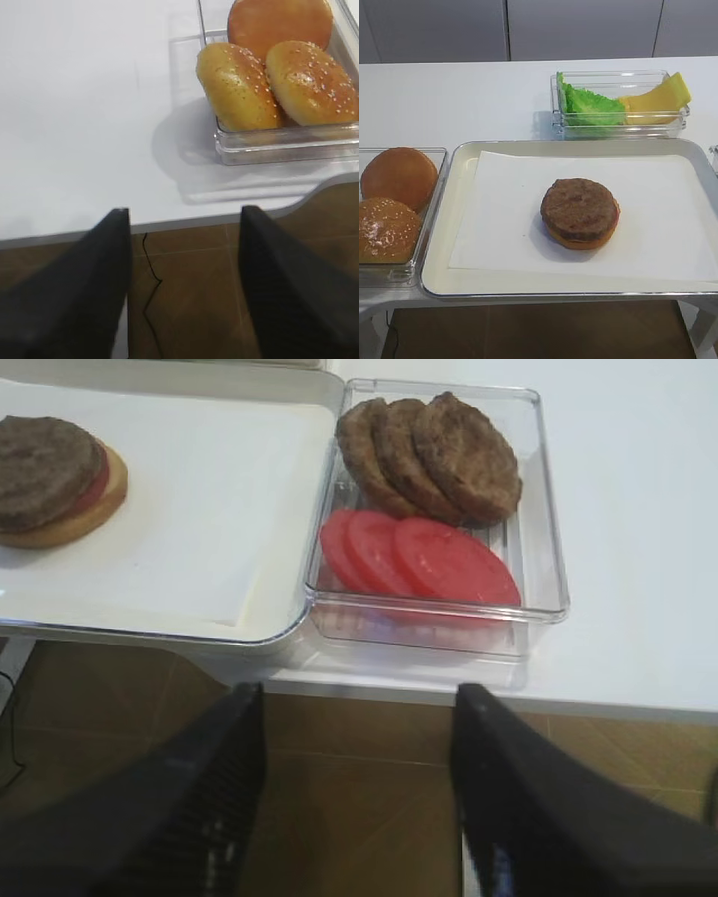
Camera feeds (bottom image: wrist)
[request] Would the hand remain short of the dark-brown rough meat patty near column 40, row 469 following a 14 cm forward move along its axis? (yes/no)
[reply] yes
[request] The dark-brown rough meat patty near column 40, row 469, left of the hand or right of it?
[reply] left
